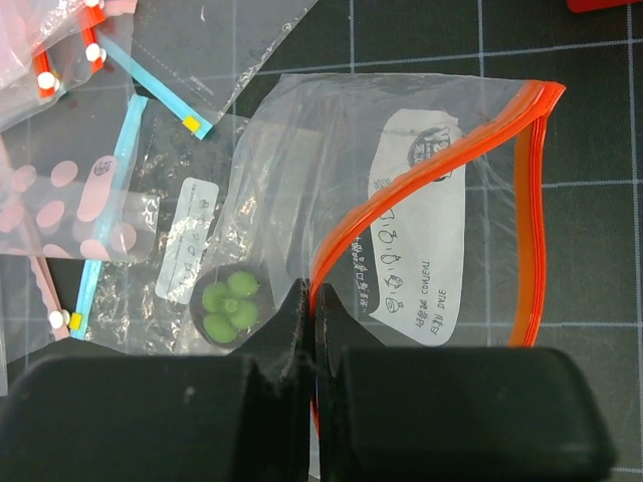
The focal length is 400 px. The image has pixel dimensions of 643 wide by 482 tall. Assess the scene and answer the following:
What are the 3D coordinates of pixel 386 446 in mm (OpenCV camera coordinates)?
(5, 15, 29)

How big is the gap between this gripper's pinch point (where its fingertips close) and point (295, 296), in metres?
0.021

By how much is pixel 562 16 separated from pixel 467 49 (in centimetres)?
7.4

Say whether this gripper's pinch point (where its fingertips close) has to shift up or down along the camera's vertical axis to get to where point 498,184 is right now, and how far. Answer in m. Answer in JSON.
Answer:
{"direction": "up", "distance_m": 0.065}

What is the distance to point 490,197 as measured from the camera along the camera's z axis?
12.21 inches

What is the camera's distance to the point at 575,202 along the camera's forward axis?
301 millimetres

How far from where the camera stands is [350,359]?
3.4cm

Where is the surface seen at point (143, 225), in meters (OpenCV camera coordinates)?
(-0.152, -0.015, 0.334)

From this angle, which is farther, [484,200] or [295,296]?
[484,200]

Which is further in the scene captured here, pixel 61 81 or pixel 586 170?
pixel 61 81

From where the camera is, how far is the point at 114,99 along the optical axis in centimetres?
35.5

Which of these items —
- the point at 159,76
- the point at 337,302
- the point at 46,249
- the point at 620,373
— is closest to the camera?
the point at 337,302

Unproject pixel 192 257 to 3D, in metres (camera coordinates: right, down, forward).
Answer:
(-0.113, 0.013, 0.344)

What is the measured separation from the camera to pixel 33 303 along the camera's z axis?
0.364 m

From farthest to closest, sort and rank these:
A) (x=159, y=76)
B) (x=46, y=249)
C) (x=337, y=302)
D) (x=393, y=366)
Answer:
(x=159, y=76) > (x=46, y=249) > (x=337, y=302) > (x=393, y=366)

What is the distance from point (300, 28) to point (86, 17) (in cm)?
19.3

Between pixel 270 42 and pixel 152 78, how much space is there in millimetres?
112

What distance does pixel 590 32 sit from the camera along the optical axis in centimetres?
30.2

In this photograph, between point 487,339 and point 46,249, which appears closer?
point 487,339

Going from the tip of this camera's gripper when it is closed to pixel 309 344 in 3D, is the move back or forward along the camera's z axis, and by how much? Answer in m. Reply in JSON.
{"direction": "back", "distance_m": 0.055}

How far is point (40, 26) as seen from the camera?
345mm

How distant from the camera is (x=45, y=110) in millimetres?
365

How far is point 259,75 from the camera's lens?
0.340 meters

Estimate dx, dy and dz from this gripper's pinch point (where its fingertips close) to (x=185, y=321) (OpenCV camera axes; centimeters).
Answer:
(-11.6, 5.0, 19.4)

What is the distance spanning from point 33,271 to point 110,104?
17.1cm

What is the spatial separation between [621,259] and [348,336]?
0.983ft

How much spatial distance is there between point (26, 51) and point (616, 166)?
1.632 feet
